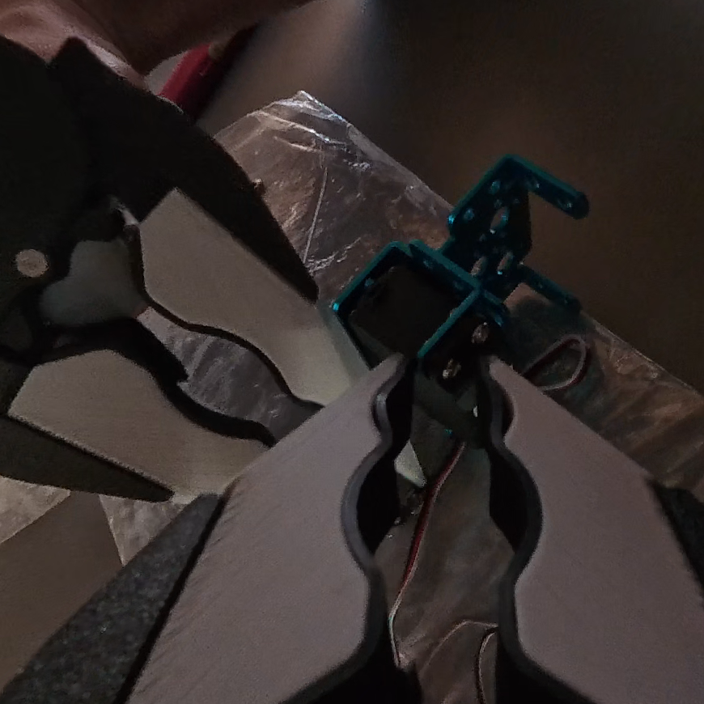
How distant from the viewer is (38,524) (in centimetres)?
27.3

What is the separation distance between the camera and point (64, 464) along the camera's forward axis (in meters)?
0.163

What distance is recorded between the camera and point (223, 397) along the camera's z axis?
0.260m

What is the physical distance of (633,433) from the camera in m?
0.171

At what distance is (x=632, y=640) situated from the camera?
0.215ft

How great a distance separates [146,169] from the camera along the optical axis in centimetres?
16.1
